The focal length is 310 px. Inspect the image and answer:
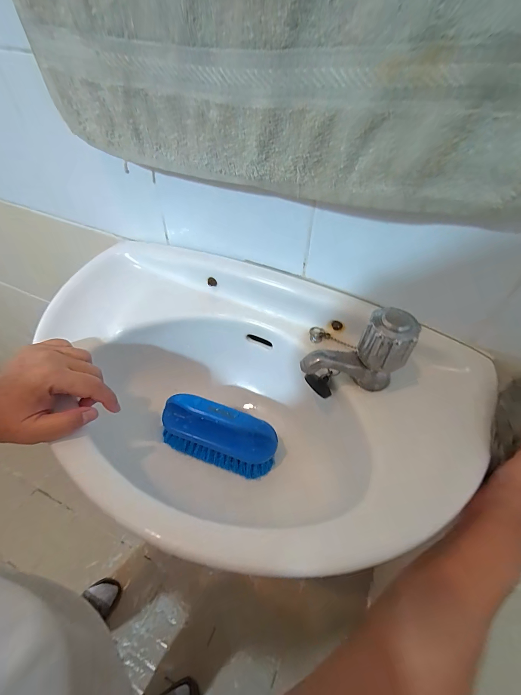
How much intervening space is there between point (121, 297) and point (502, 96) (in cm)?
41.5

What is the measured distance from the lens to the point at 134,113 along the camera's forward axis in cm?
28.2

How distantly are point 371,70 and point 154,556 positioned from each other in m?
1.313

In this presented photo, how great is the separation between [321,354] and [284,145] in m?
0.181

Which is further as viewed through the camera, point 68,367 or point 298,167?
point 68,367

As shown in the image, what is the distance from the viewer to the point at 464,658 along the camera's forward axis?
0.658 ft

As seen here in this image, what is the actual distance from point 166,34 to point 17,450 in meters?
1.635

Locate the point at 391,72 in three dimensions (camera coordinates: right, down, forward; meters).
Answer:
(0.080, -0.168, 0.187)

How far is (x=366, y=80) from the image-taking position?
19.6 cm

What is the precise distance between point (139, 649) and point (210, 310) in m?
1.103

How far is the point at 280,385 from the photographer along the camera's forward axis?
1.372ft

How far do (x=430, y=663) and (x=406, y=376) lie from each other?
0.753ft

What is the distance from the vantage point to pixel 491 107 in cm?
18.3

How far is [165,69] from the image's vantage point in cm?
24.7

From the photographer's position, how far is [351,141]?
0.221m

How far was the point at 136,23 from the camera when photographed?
23.7cm

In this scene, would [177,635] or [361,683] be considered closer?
[361,683]

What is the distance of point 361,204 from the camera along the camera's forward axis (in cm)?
24.6

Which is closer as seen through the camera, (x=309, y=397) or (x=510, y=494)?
(x=510, y=494)

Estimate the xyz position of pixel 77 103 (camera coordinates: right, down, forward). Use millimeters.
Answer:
(-182, -243, 305)

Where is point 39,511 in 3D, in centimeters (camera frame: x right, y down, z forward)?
(-85.7, 63.5, 119.1)

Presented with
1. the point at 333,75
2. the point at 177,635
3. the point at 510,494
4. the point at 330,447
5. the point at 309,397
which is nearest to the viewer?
the point at 333,75

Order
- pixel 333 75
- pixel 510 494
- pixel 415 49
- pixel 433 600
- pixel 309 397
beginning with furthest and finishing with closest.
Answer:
pixel 309 397
pixel 510 494
pixel 433 600
pixel 333 75
pixel 415 49
